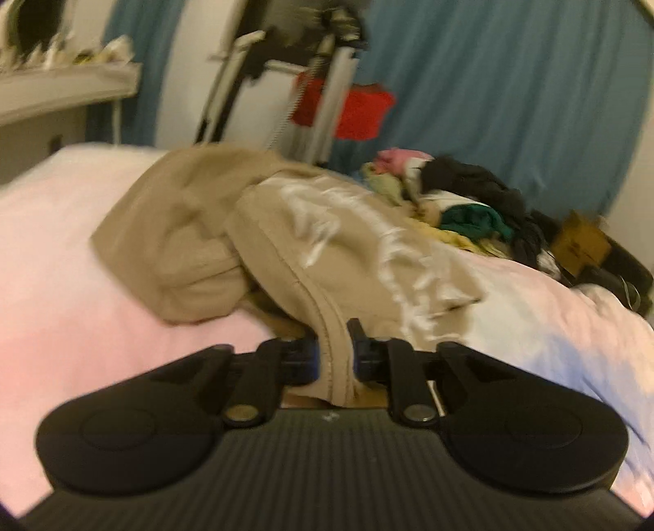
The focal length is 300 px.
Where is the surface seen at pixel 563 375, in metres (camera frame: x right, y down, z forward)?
(0.258, 0.129, 0.250)

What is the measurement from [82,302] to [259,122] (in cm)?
153.2

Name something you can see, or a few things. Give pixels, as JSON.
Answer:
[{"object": "crumpled tan cotton garment", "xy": [327, 261]}]

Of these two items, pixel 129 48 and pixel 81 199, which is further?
pixel 129 48

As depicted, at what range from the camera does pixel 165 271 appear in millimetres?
187

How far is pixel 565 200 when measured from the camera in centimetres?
121.6

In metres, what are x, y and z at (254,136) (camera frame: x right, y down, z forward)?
(-0.423, -0.666, 1.511)

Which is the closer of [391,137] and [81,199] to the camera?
[81,199]

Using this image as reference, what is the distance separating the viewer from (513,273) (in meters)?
0.39

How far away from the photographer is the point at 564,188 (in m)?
1.19

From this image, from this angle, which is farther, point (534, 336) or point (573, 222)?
point (573, 222)

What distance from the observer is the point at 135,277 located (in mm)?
197

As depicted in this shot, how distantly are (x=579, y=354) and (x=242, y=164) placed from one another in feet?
1.46

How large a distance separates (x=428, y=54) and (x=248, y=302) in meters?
1.38

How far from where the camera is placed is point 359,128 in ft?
3.18

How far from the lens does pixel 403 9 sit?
98.0 cm

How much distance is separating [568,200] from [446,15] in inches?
42.95

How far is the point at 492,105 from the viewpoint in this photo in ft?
3.65
